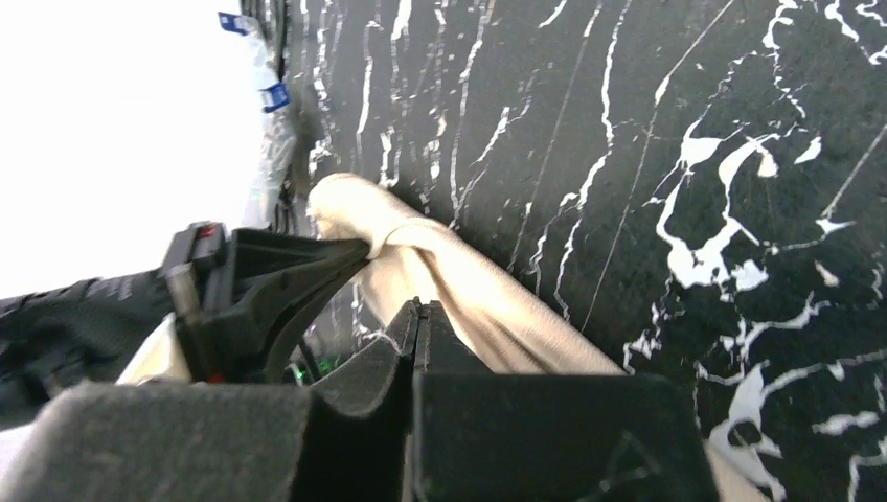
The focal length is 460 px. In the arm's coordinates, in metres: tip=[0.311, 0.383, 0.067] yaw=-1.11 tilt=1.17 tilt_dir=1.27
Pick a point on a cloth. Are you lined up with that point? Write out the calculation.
Cloth: pixel (426, 266)
Where the gripper would land if it went straight down: (509, 293)
Offset right in the image ≈ -0.054 m
Offset up in the image ≈ 0.001 m
Image right, in the arm's axes = (cos(yaw), sin(yaw)) = (cos(-1.11), sin(-1.11)) = (0.445, -0.896)
Image up, in the arm's axes = (-sin(yaw), cos(yaw)) = (0.896, 0.445)
Move = offset right × image right + offset up × image up = -0.054 × (0.445, -0.896) + 0.001 × (0.896, 0.445) = (-0.023, 0.049) m
New position = tip + move = (0.311, 0.383) + (-0.023, 0.049) = (0.288, 0.432) m
Length of the move = √((-0.023)² + 0.049²) = 0.054 m
Lined up (within 0.02 m)? 0.054 ≥ 0.02, so no
